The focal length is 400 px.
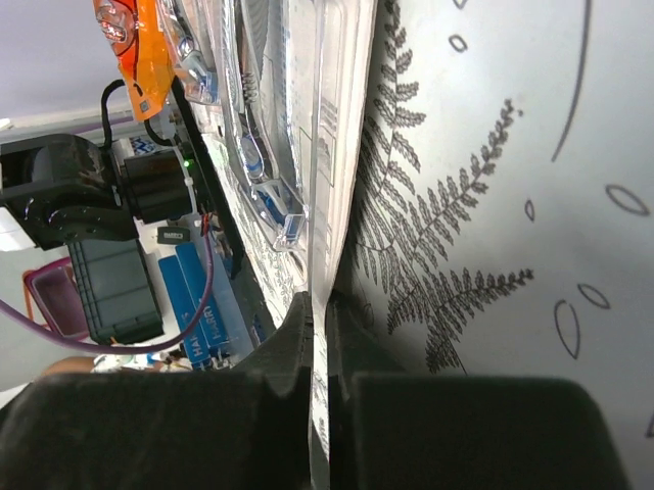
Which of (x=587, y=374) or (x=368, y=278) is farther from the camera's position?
(x=368, y=278)

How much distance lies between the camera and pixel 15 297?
85.01 inches

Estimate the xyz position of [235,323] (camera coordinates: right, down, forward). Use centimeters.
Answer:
(-11.3, 9.1, 49.4)

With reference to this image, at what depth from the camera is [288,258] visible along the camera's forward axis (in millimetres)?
198

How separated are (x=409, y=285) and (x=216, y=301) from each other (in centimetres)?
60.5

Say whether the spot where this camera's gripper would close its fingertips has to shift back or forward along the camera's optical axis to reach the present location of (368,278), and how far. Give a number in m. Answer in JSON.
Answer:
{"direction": "back", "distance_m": 0.023}

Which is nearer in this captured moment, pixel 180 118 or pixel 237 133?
pixel 237 133

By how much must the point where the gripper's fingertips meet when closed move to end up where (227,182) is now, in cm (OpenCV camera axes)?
(-6.8, -6.6, 13.1)

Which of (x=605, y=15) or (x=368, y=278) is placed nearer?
(x=605, y=15)

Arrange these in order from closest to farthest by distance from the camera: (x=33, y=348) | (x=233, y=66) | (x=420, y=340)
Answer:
(x=420, y=340)
(x=233, y=66)
(x=33, y=348)

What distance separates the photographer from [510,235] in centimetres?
7.0

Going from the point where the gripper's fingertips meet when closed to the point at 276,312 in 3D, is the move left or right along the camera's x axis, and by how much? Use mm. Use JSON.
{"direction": "left", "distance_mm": 32}

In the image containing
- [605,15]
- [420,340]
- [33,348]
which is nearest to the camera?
[605,15]

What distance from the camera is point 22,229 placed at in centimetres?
30.3

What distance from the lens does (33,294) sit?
6.830 ft

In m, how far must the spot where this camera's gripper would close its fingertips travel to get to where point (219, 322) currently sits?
0.553

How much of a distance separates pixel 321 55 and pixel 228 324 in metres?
0.525

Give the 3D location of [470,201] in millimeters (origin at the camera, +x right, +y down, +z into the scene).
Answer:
(27, -9, 77)

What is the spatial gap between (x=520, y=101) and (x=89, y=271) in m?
2.475

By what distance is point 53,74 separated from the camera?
0.560 meters

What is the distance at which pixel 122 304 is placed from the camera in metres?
2.133

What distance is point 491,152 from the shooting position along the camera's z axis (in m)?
0.069

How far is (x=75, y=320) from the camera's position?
2.104 m

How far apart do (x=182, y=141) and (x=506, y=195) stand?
1.178 ft

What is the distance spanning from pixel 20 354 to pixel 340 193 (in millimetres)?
2599

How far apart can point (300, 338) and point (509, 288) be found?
0.049 meters

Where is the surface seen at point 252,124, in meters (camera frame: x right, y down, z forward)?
(-0.031, -0.052, 0.165)
